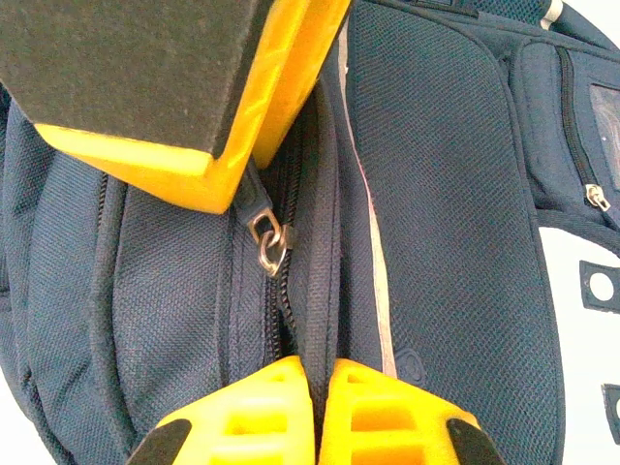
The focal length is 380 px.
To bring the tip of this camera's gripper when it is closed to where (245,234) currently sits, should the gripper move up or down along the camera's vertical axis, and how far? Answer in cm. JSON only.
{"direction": "up", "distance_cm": 3.6}

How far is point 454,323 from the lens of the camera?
0.142 metres

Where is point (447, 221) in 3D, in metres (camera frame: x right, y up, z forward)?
(0.055, 0.006, 0.154)

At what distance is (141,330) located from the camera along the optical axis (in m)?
0.097

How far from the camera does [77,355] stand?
0.106 meters

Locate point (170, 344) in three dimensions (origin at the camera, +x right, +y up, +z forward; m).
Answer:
(-0.036, -0.028, 0.098)

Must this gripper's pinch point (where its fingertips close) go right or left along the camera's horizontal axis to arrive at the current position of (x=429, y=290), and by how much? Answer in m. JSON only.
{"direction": "right", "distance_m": 0.044}

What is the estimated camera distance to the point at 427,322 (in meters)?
0.137

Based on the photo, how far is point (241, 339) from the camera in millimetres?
98

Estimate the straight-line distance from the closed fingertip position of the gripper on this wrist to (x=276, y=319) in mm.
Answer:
17

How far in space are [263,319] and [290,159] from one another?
4.5 cm

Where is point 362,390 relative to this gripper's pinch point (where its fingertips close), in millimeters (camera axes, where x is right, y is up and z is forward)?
(10, 5, -20)

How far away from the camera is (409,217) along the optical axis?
0.479ft

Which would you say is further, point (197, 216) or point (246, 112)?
point (197, 216)

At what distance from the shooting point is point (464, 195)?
161 mm

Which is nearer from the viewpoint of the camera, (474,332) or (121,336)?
(121,336)

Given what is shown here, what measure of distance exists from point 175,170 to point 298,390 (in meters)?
0.046

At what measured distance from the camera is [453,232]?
0.504 feet

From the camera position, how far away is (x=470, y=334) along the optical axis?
142mm

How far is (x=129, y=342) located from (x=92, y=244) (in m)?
0.030

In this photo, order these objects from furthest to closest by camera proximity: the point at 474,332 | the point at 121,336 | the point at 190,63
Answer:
the point at 474,332 > the point at 121,336 > the point at 190,63

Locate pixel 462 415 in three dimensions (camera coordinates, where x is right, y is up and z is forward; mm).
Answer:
(27, -31, 66)

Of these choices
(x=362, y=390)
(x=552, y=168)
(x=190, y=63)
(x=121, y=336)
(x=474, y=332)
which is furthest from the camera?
(x=552, y=168)

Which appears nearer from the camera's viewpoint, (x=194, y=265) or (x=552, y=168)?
(x=194, y=265)

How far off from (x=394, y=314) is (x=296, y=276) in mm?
50
